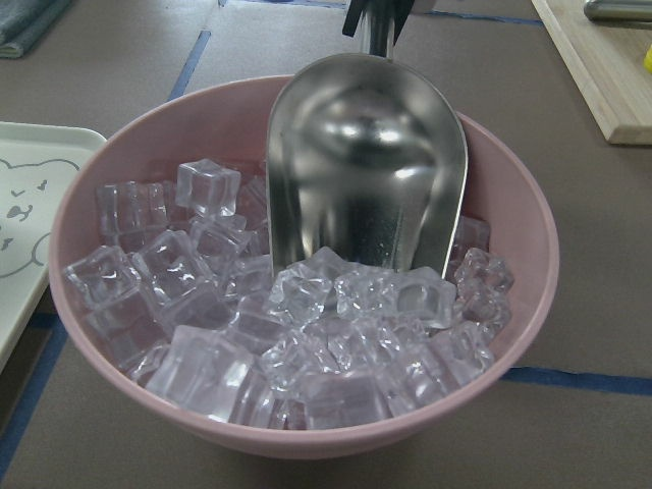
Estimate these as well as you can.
### Camera distance of the spot at pixel [41, 224]?
[A] 7 inches
[B] 21 inches
[C] 12 inches
[C] 12 inches

### Which of these is closer to the viewer: the spot at pixel [558, 318] or the spot at pixel [497, 155]?
[A] the spot at pixel [497, 155]
[B] the spot at pixel [558, 318]
[A] the spot at pixel [497, 155]

### I want to know how far the spot at pixel [95, 321] is from the camera.
[A] 7 inches
[B] 4 inches
[A] 7 inches

### I need to know: is the spot at pixel [77, 368] nearer the camera than the spot at pixel [108, 285] is?
[A] Yes
[B] No
[B] No

